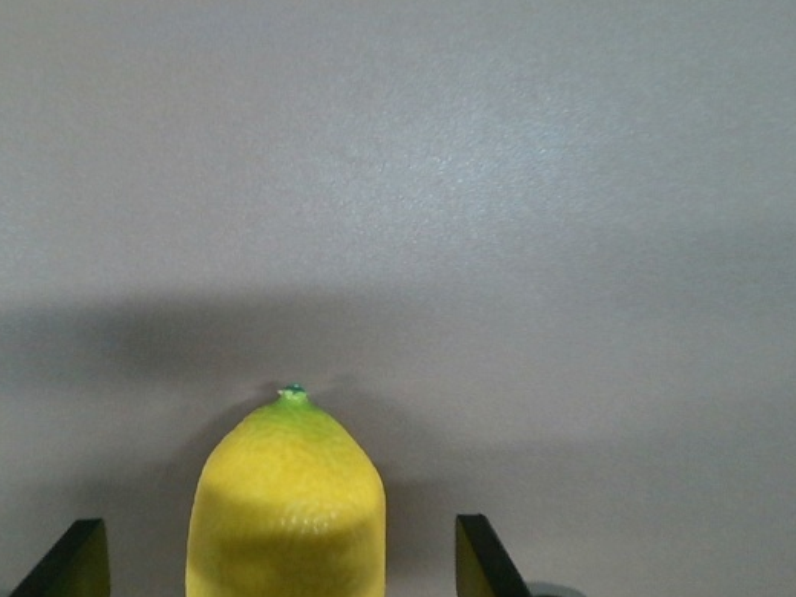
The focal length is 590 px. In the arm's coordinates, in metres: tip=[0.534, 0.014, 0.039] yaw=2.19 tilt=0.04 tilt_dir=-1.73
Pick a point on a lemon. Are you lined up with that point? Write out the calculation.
Lemon: pixel (290, 538)
Where the gripper would land: (283, 525)
Error right in the image ~ 0.003 m
Error up in the image ~ 0.002 m
Image right, in the arm's axes = (cos(yaw), sin(yaw)) = (cos(2.19), sin(2.19)) = (-0.580, 0.814)
Image up, in the arm's axes = (-sin(yaw), cos(yaw)) = (-0.814, -0.580)
Move = error right * image right + error up * image up = 0.003 * (-0.580, 0.814) + 0.002 * (-0.814, -0.580) = (-0.003, 0.001) m
Goal = tip + move = (0.534, 0.014) + (-0.003, 0.001) = (0.531, 0.015) m
Length of the move = sqrt((-0.003)**2 + 0.001**2) = 0.003 m
Lined up (within 0.02 m)? 0.003 < 0.02, so yes
